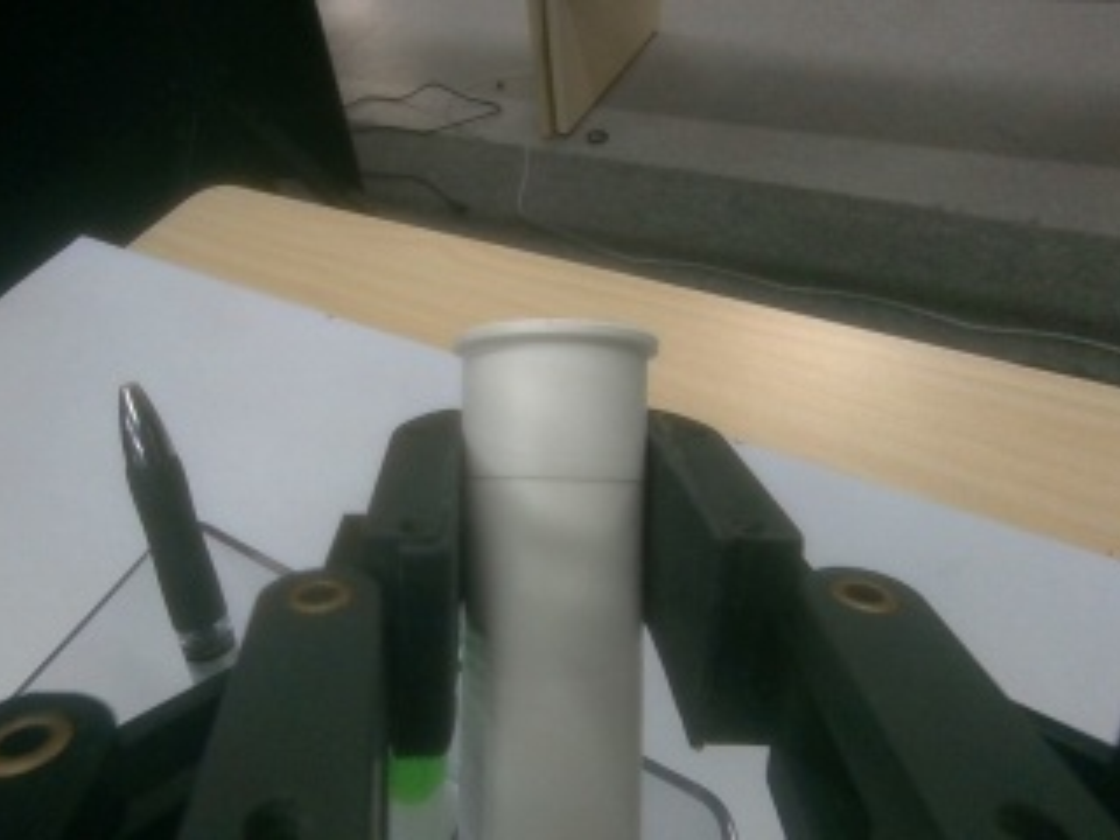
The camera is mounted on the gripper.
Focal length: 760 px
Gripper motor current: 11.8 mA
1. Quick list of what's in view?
Gripper jaws, a white cylinder, a dark pen-like object, a white-covered wooden table, cables and a wooden panel.
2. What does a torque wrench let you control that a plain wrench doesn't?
How tightly a fastener is turned.
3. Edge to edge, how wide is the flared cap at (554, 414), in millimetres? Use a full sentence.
The real width of the flared cap at (554, 414) is roughly 19 mm.
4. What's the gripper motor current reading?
11.8 mA
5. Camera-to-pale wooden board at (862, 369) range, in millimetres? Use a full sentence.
Seen from the camera, the pale wooden board at (862, 369) lies at a depth of 327 mm.
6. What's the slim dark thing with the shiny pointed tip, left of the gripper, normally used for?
Looks like a pen, so writing.
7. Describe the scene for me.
A dark two-jaw gripper is holding a white cylindrical container upright over a table with a white covering and a pale wood edge. A dark pen-like object with a shiny tip is off to the left. Past the table there's a grey floor with some loose cables and part of a wooden panel.
